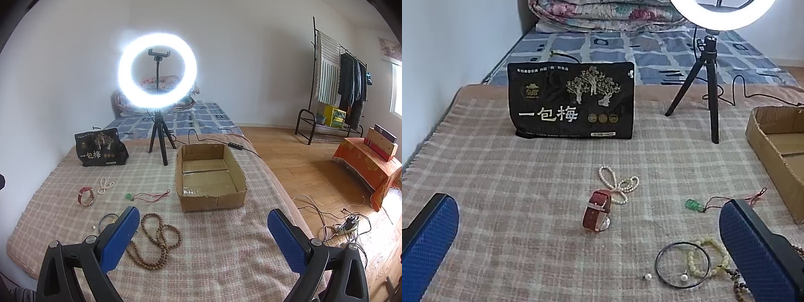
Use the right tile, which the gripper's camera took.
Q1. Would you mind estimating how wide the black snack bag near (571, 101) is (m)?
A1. 0.144 m

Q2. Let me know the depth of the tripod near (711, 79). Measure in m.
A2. 0.583 m

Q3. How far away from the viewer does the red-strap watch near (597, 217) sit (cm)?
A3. 38.2 cm

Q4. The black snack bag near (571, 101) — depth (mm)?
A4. 590 mm

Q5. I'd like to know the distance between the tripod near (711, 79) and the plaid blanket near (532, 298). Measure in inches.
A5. 19.3 in

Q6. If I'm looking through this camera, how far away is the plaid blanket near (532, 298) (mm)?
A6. 317 mm

